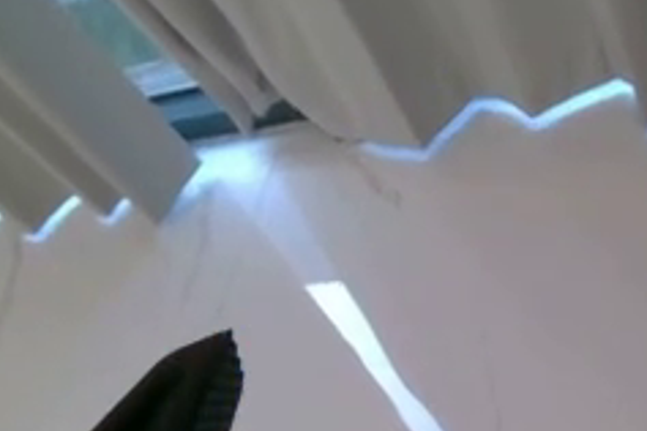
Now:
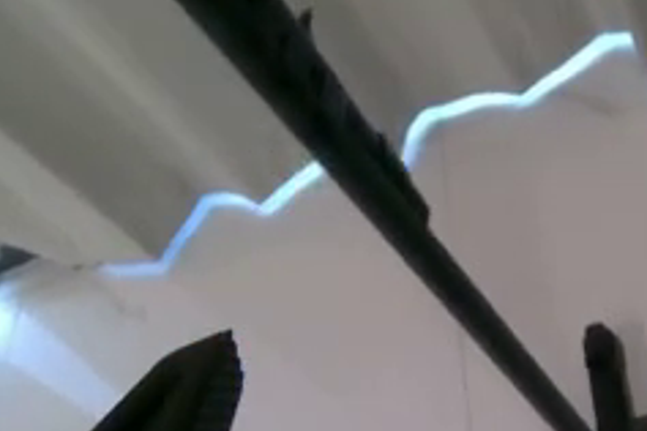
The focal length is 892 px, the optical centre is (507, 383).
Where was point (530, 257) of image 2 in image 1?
out of view
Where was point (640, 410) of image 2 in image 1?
out of view
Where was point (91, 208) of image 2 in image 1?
[379, 88]
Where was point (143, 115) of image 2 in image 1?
[455, 13]
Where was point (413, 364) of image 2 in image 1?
out of view
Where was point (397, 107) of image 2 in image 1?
out of view
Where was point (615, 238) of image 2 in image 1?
out of view
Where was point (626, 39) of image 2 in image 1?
out of view
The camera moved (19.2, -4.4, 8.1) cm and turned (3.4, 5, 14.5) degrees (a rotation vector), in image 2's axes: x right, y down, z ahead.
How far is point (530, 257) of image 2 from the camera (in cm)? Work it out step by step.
Same point in image 1: out of view, so can't triangulate
Depth by eye ≈ 110.3 cm
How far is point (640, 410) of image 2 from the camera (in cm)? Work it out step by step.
Same point in image 1: out of view, so can't triangulate
Depth by eye ≈ 94.1 cm
